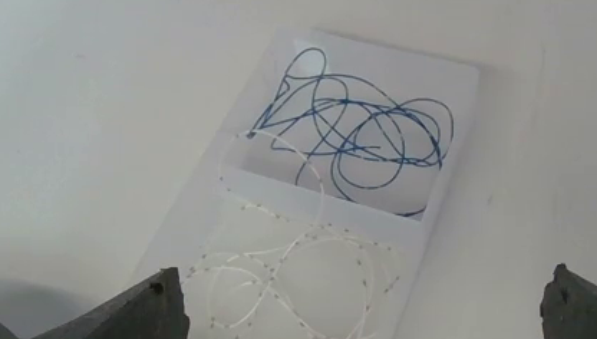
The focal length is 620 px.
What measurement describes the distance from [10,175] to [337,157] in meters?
0.28

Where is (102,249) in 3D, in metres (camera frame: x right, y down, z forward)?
(-0.152, 0.064, 0.503)

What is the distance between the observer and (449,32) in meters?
0.57

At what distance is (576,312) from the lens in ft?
0.39

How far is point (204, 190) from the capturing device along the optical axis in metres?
0.52

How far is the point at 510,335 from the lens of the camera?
0.41 metres

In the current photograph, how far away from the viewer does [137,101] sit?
586mm

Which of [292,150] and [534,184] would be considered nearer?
[534,184]

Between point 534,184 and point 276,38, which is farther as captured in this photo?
point 276,38

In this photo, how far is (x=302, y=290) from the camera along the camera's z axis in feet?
1.49

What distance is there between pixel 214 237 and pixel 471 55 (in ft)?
0.91

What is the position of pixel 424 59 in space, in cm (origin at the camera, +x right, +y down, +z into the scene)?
(10.8, -9.3, 52.5)

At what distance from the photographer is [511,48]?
0.55 meters

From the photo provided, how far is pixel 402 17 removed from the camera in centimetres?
59.4

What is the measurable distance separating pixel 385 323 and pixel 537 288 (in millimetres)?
112

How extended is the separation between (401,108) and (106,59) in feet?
0.95

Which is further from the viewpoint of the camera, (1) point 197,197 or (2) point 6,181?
(2) point 6,181
